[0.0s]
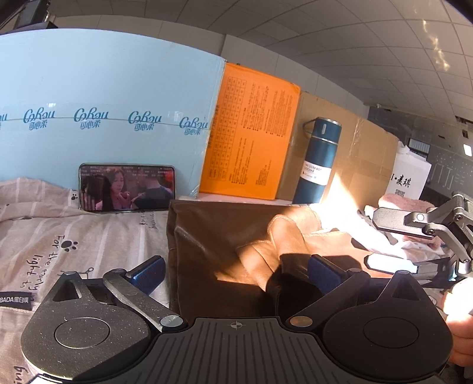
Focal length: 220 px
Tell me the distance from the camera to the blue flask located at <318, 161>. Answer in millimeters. 459 mm
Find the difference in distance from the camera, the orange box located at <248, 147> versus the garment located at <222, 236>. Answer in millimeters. 230 mm
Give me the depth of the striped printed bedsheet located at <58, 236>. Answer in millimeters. 188 mm
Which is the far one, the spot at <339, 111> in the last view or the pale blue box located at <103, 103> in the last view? the spot at <339, 111> in the last view
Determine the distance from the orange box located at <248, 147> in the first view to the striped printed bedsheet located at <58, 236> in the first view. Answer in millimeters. 403 mm
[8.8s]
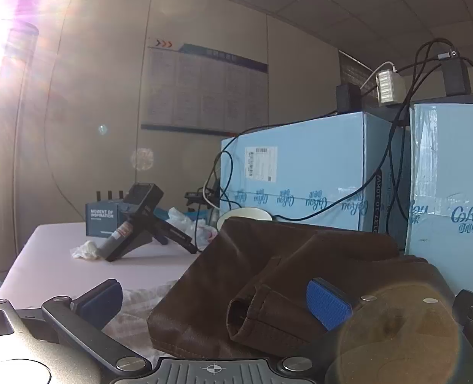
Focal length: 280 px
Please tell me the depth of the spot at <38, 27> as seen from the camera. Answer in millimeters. 1505 mm
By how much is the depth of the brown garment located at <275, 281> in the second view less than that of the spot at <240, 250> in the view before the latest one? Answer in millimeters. 36 mm
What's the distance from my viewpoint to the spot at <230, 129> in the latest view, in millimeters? 2444 mm
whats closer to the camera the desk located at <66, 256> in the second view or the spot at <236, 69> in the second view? the desk located at <66, 256> in the second view
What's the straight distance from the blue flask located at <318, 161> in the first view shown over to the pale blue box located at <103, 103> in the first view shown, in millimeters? 429 mm
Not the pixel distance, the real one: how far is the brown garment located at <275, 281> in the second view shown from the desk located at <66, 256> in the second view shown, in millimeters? 478 mm
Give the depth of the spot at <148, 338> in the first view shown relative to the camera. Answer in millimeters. 52 mm
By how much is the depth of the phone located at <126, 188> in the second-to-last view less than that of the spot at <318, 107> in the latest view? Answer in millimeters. 2728 mm
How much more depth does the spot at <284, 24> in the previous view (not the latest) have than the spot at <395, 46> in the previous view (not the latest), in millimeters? 615 mm
